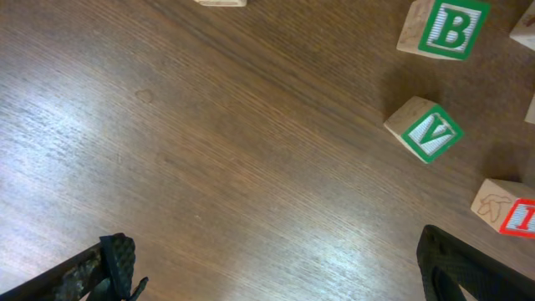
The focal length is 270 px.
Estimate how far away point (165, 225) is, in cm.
24.5
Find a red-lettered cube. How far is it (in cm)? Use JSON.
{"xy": [511, 208], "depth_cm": 18.9}
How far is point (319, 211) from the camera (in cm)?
23.2
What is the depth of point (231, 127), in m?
0.21
